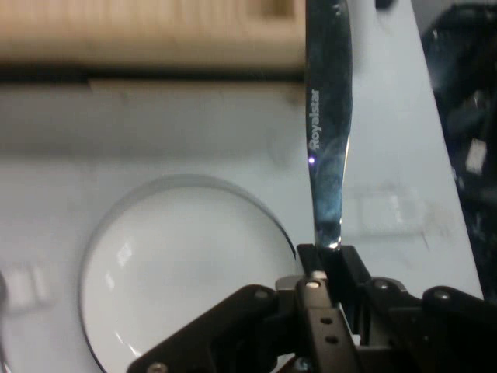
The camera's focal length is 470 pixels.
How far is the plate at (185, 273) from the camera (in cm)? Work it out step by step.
Real span ≈ 17.4 cm
Edge pixels: (79, 309), (263, 205)
Span in pixels = √((263 − 79)² + (309 − 205)²) = 211 px
Distance = focal length × real span ÷ span in pixels = 470 × 17.4 ÷ 211 = 38.8 cm
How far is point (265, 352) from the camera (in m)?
0.128
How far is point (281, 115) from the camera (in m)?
0.428
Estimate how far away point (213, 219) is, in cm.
41.0
